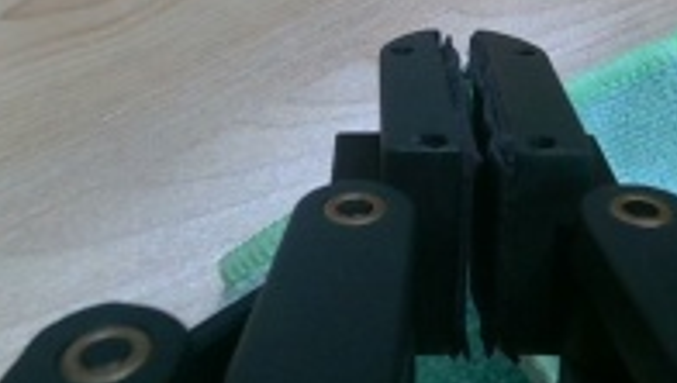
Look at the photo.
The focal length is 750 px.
Looking at this photo, what's the depth of pixel (278, 18)?
[A] 2.0 inches
[B] 7.6 inches
[C] 1.0 inches
[D] 3.9 inches
-> B
is pixel (91, 163) behind pixel (457, 250) depth-wise
[A] Yes
[B] No
-> A
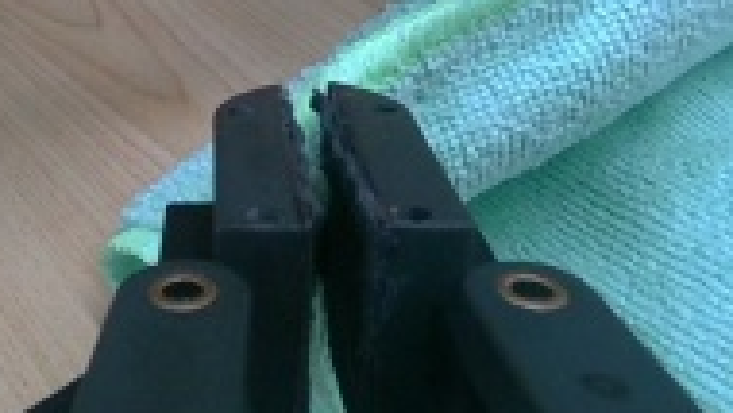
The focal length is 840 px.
Looking at this photo, what's the depth of pixel (13, 387)?
[A] 6.0 inches
[B] 3.6 inches
-> A
is pixel (194, 129) behind pixel (688, 345) depth-wise
[A] No
[B] Yes
-> B
